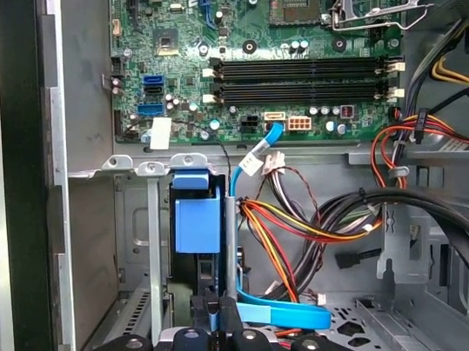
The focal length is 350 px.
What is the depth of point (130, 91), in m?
0.301
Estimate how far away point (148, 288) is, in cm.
31.7
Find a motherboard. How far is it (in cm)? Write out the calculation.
Pixel: (230, 51)
Endpoints: (111, 55), (399, 55)
Span in pixels = 399 - 111 = 288 px
Actual span ≈ 24.3 cm
Depth = focal length · actual span / span in pixels = 350 · 24.3 / 288 = 29.5 cm
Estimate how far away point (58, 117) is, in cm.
15.5
